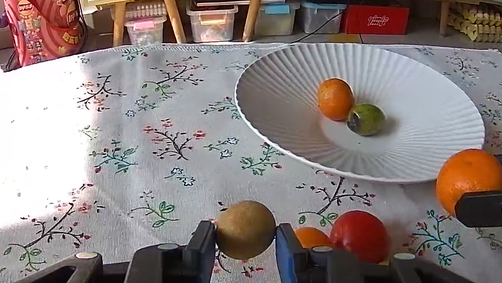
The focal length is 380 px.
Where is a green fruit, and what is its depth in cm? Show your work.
Pixel: (365, 120)
Edges: (359, 134), (373, 105)
Apparent size = √((373 − 359)² + (134 − 105)²) = 32 px
True size ≈ 2.7 cm
Distance = focal length × true size ÷ apparent size = 380 × 2.7 ÷ 32 = 32.1 cm
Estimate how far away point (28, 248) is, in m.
0.213
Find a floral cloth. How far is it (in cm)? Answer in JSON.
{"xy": [109, 154], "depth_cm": 29.2}
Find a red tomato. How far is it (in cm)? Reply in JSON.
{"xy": [357, 231], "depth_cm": 20.7}
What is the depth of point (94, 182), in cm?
26.6
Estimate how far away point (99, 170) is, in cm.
27.6
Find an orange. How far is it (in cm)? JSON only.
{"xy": [471, 170], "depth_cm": 17.1}
